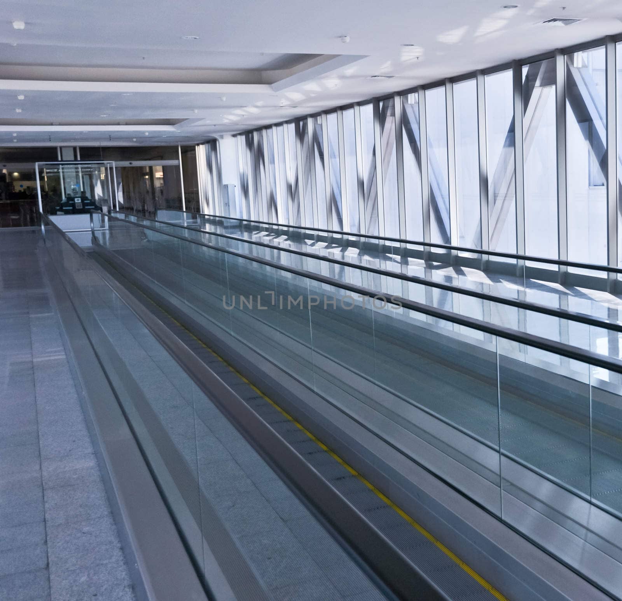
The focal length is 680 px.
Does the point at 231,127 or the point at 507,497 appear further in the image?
the point at 231,127

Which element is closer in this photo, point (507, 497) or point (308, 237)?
point (507, 497)

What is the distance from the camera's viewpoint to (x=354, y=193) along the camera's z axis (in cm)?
1956

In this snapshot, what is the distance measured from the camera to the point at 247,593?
178 centimetres

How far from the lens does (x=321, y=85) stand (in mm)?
14430

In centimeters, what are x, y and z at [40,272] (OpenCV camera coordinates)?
(-581, -61, 1468)

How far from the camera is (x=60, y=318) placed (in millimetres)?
9078

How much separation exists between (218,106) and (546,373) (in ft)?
50.1

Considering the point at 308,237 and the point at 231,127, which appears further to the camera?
the point at 231,127

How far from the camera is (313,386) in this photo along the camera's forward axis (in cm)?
632

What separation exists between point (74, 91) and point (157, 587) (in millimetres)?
12751

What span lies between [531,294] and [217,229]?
394 inches

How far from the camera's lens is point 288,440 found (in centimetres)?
564

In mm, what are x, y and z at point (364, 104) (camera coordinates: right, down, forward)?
(1424, -5230, 18188)

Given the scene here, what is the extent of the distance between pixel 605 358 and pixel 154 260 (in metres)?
9.91

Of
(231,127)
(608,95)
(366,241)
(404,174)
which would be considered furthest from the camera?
(231,127)

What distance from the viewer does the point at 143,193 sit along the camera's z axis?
32688 mm

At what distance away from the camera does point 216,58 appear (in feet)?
43.7

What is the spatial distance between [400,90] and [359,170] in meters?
3.17

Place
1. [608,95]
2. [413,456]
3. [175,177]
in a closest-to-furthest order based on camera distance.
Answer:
[413,456] → [608,95] → [175,177]

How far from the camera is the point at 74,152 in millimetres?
30250

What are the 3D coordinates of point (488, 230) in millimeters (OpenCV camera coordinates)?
(3564, -1402, 13680)

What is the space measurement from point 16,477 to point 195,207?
29256 millimetres
